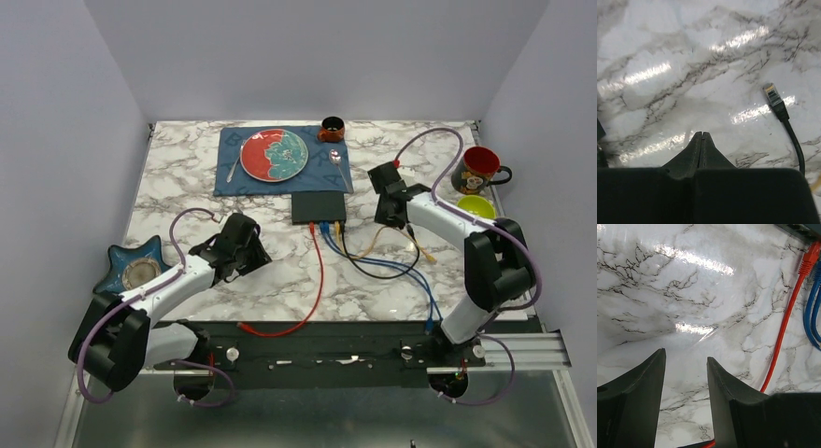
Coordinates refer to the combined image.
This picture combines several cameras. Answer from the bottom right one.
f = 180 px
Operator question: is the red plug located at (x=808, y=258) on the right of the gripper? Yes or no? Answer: Yes
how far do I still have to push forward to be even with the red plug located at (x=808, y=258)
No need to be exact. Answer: 4 in
